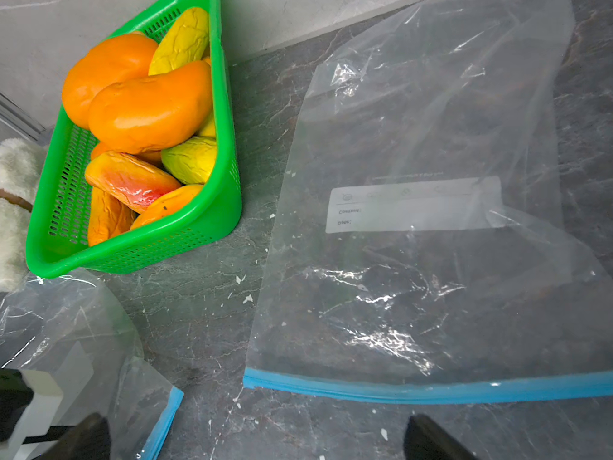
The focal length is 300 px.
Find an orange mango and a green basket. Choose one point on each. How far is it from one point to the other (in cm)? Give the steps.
Orange mango: at (128, 178), depth ≈ 35.7 cm
Green basket: at (67, 187), depth ≈ 39.8 cm
Gap in the image plane ≈ 9.7 cm
Depth gap = 39.8 - 35.7 = 4.1 cm
Distance = √(gap in the image plane² + depth gap²) = √(9.7² + 4.1²) = 10.5 cm
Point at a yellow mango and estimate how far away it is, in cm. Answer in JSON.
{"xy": [182, 47], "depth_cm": 36.8}
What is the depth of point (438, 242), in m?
0.254
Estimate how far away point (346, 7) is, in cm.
41.2
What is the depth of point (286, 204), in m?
0.332
